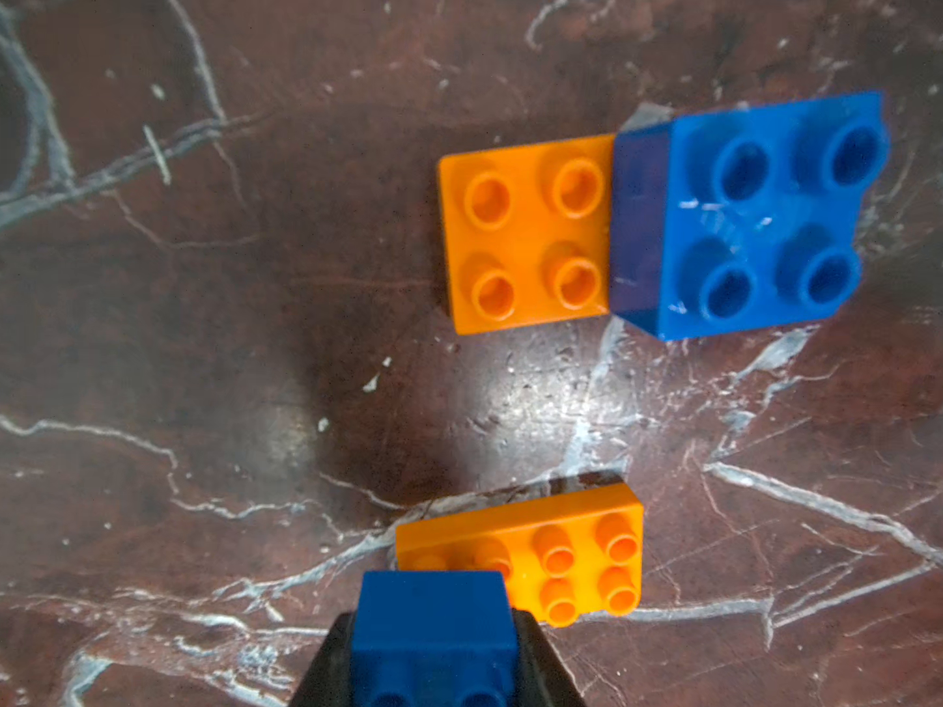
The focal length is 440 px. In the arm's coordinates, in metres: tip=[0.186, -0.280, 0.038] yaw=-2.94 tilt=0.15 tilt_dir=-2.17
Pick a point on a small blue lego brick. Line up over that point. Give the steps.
Small blue lego brick: at (433, 668)
Spot straight below the gripper: (430, 629)
Gap right in the picture ≈ -0.001 m
Gap up in the picture ≈ 0.005 m, ignoring height (the point only appears below the landing spot because of the viewpoint)
Picture right, in the arm's axes = (cos(yaw), sin(yaw)) = (cos(-2.94), sin(-2.94)) = (-0.980, -0.200)
Picture up, in the arm's axes = (-sin(yaw), cos(yaw)) = (0.200, -0.980)
Move = gap right × picture right + gap up × picture up = -0.001 × (-0.980, -0.200) + 0.005 × (0.200, -0.980) = (0.002, -0.005) m
Goal = tip + move = (0.186, -0.280) + (0.002, -0.005) = (0.188, -0.285) m
Length of the move = √(0.002² + (-0.005)²) = 0.005 m
Lined up already (within 0.02 m)? 0.005 < 0.02, so yes
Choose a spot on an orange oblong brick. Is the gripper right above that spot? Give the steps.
Orange oblong brick: at (559, 554)
Spot straight below the gripper: (430, 629)
Gap right in the picture ≈ 0.034 m
Gap up in the picture ≈ 0.004 m
Picture right, in the arm's axes = (cos(yaw), sin(yaw)) = (cos(-2.94), sin(-2.94)) = (-0.980, -0.200)
Picture up, in the arm's axes = (-sin(yaw), cos(yaw)) = (0.200, -0.980)
Move = gap right × picture right + gap up × picture up = 0.034 × (-0.980, -0.200) + 0.004 × (0.200, -0.980) = (-0.033, -0.011) m
Goal = tip + move = (0.186, -0.280) + (-0.033, -0.011) = (0.153, -0.291) m
Length of the move = √((-0.033)² + (-0.011)²) = 0.035 m
Lined up (within 0.02 m)? 0.035 ≥ 0.02, so no
